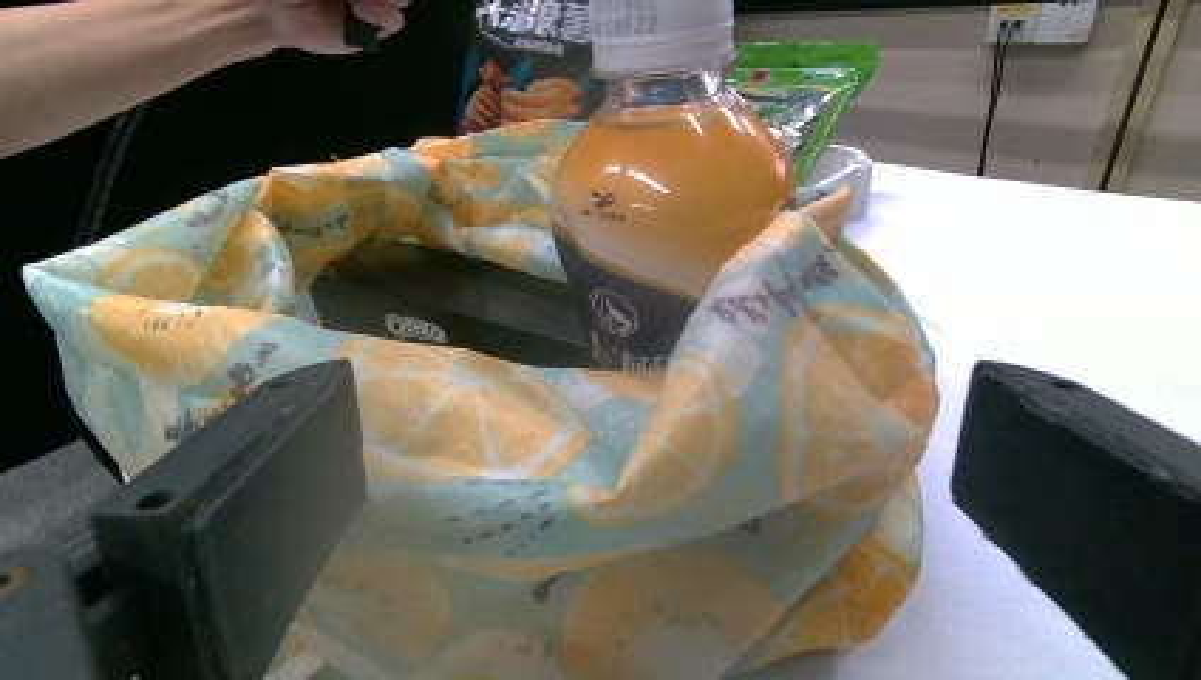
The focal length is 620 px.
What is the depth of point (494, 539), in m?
0.109
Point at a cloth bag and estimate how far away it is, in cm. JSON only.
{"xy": [468, 454], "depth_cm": 11.6}
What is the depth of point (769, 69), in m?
0.471
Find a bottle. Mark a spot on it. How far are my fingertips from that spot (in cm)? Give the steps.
Where the fingertips would meet: at (648, 375), depth: about 11.2 cm
Bottle: at (667, 213), depth: about 13.0 cm
Forward = object depth - fingertip depth = 13.0 - 11.2 = 1.8 cm
Right of the fingertips: about 0.5 cm
Down from the fingertips: about -3.3 cm
Total distance = sqrt(forward^2 + right^2 + down^2) = sqrt(1.8^2 + 0.5^2 + (-3.3)^2) = 3.8 cm
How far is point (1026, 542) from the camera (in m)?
0.080
